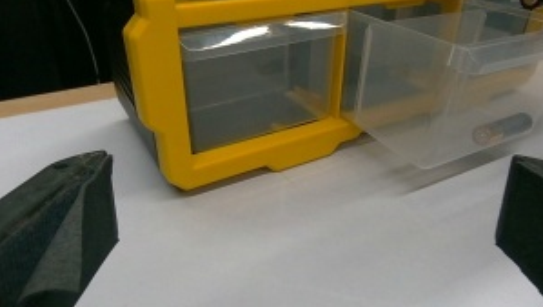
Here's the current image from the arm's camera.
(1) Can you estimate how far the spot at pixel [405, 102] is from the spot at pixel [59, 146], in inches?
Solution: Roughly 10.6 inches in a straight line.
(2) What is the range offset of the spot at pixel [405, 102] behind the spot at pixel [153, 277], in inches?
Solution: Just about 1.9 inches.
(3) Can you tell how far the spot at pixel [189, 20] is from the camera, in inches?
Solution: Close to 8.2 inches.
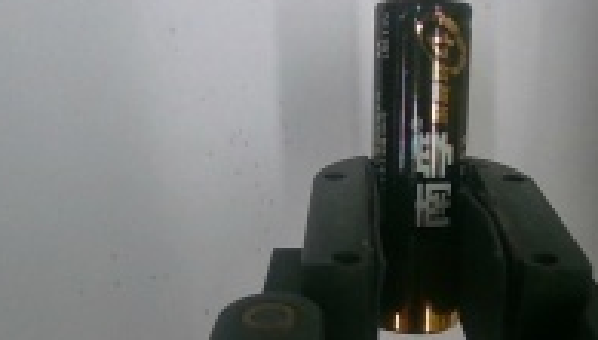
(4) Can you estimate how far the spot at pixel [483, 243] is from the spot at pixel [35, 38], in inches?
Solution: Roughly 3.8 inches in a straight line.
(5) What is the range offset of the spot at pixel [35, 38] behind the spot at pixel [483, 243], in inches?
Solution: Just about 2.0 inches.
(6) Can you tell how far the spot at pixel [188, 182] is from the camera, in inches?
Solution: Close to 5.4 inches.
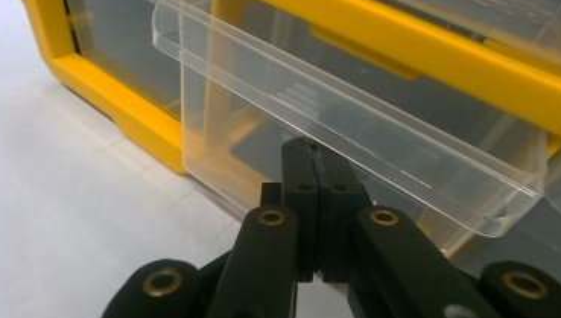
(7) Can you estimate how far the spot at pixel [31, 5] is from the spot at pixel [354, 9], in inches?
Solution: Roughly 7.6 inches in a straight line.
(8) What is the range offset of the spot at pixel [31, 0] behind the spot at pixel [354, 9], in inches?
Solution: Just about 3.6 inches.
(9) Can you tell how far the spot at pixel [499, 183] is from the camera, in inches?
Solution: Close to 2.8 inches.
